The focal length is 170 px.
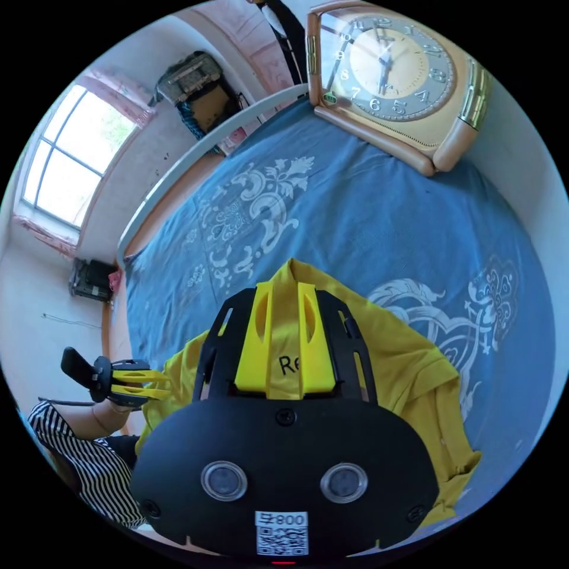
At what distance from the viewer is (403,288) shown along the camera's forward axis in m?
0.214

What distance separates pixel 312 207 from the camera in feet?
0.982

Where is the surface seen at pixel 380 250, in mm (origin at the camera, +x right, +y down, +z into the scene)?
(149, -63, 238)

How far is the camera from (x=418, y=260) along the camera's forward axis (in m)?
0.210

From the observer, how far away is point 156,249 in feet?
1.731

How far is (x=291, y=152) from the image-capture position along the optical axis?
1.169 ft

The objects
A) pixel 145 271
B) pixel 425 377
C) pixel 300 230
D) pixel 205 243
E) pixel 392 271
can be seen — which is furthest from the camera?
pixel 145 271

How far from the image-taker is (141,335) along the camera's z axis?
1.509 feet

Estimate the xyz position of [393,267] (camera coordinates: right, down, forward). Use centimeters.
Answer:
(16.4, -3.5, 22.5)

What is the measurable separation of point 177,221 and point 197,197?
115 millimetres

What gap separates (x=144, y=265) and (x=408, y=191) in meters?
0.889

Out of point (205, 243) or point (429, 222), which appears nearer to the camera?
point (429, 222)

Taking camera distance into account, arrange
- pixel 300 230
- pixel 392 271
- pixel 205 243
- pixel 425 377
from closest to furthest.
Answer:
pixel 425 377, pixel 392 271, pixel 300 230, pixel 205 243

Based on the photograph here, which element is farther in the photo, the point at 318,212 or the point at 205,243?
the point at 205,243

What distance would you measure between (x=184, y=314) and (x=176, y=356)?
0.108 m

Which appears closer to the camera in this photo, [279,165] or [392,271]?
[392,271]

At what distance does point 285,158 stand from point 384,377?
0.516 metres

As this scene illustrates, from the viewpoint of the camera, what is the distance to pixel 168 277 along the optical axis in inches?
17.52

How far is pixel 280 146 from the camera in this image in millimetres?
379

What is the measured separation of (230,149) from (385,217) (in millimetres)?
2160

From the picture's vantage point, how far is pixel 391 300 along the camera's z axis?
0.717ft

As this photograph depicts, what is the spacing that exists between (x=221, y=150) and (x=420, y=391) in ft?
8.502

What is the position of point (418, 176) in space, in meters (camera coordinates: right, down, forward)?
(0.260, -0.224, 0.220)
